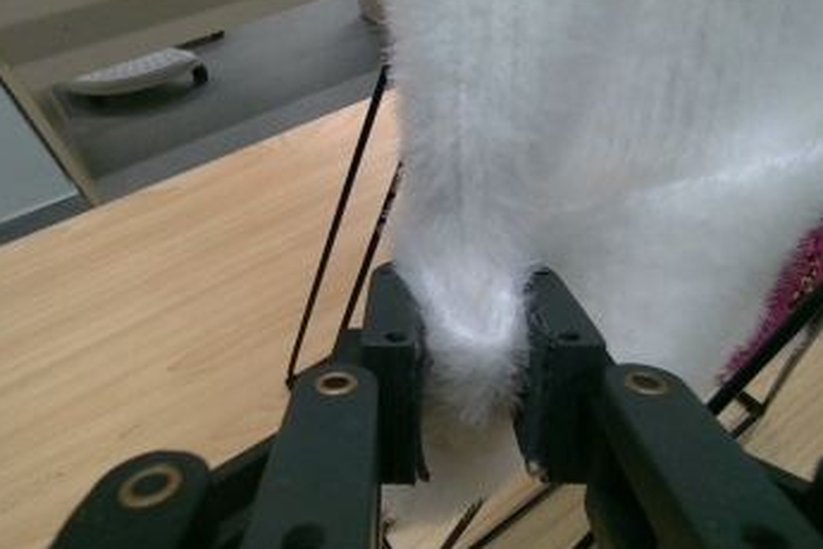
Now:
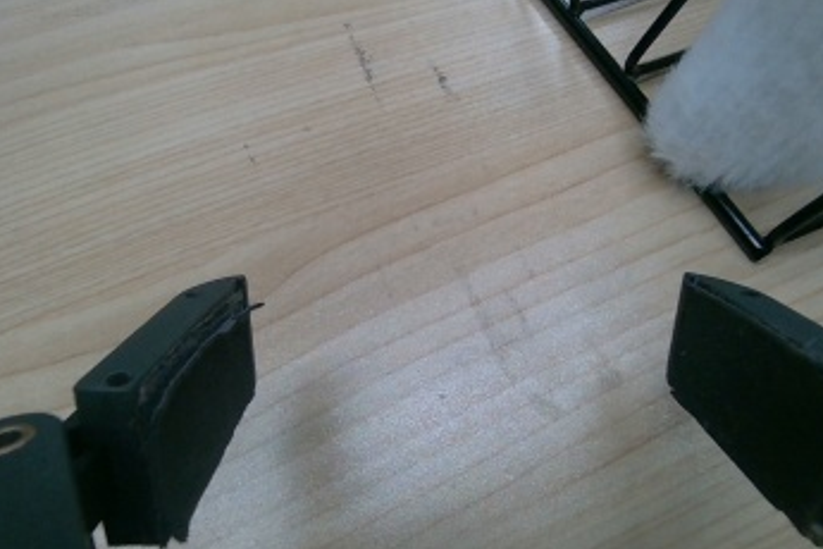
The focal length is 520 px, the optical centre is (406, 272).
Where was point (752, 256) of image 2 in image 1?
out of view
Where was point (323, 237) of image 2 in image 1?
out of view
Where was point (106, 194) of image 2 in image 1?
out of view
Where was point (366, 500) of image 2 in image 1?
out of view
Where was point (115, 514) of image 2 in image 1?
on the gripper
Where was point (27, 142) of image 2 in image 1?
out of view
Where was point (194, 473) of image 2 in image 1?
on the gripper
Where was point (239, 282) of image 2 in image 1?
on the gripper
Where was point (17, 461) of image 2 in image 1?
on the gripper
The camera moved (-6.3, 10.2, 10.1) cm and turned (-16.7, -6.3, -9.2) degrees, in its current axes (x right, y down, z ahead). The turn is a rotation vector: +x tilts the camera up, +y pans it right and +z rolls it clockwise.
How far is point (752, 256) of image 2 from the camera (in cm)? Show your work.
Match in image 1: out of view, so can't triangulate
Estimated depth ≈ 13.1 cm
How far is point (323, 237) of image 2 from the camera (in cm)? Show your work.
Match in image 1: out of view, so can't triangulate
Estimated depth ≈ 14.5 cm
